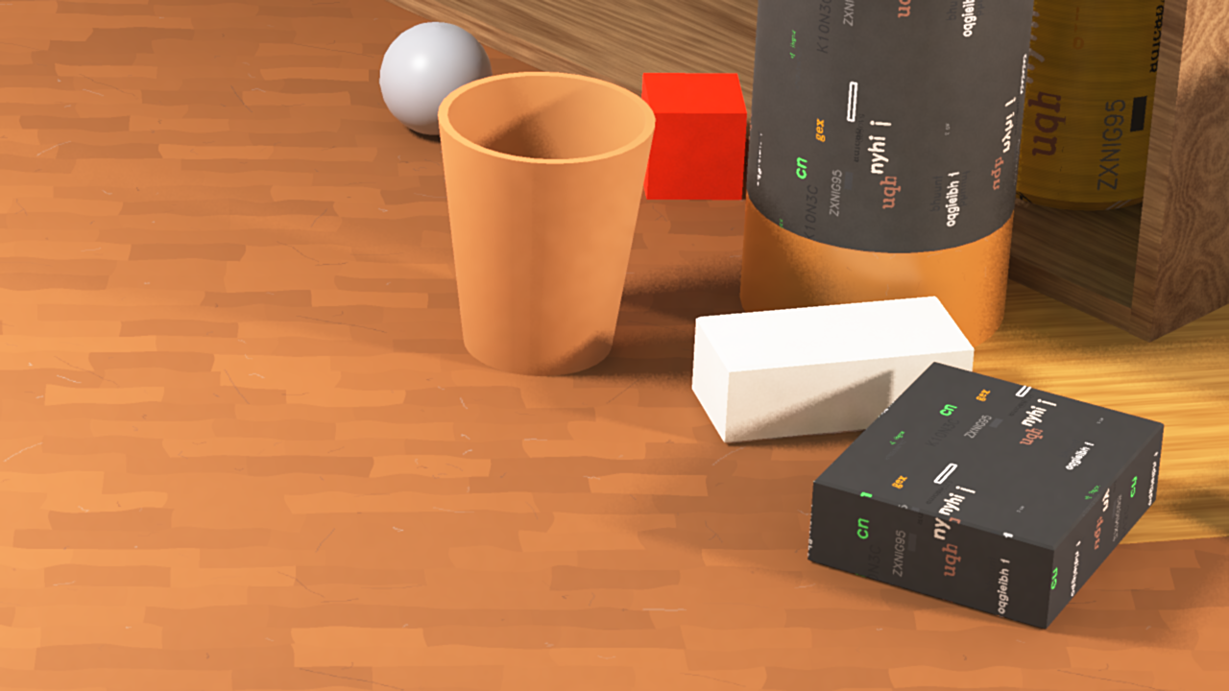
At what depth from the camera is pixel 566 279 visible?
143.4 centimetres

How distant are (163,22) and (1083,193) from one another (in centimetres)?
36.2

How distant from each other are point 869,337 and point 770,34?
0.103 metres

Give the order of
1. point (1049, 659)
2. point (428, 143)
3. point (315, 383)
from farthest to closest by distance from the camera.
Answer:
1. point (428, 143)
2. point (315, 383)
3. point (1049, 659)

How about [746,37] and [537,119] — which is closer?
[537,119]

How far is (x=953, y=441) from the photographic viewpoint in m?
1.367

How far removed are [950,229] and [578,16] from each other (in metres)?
0.275

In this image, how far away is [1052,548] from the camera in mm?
1314

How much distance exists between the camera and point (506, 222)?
55.99 inches

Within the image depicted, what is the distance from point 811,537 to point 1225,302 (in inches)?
9.14

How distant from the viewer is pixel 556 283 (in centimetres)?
143.3

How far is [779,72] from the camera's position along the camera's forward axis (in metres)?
1.445

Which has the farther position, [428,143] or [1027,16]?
[428,143]

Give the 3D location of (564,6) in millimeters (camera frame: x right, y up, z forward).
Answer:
(-19, 127, 1694)

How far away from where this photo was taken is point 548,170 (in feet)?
4.621

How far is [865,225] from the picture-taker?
1.448 m

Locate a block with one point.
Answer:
(818,365)

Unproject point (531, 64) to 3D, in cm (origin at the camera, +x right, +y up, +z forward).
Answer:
(-3.0, 10.3, 166.6)
